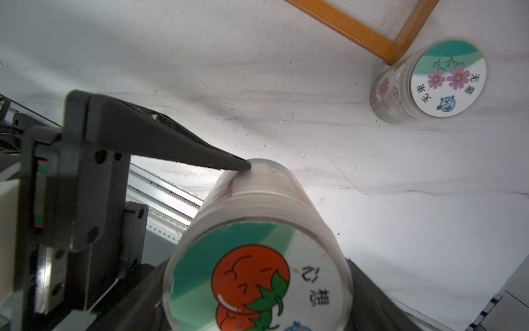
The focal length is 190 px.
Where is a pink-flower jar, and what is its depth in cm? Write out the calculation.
Position in the image: (432, 85)
Endpoints: (414, 53), (445, 118)
Size in pixels = sqrt((445 - 414)**2 + (118 - 53)**2) = 72 px
Actual size ~ 7.8 cm
Distance = focal length * actual size / size in pixels = 190 * 7.8 / 72 = 20.6 cm
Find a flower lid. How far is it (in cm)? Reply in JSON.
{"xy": [449, 75], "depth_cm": 20.5}
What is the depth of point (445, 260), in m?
0.321
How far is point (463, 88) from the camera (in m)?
0.205
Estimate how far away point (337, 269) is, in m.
0.073
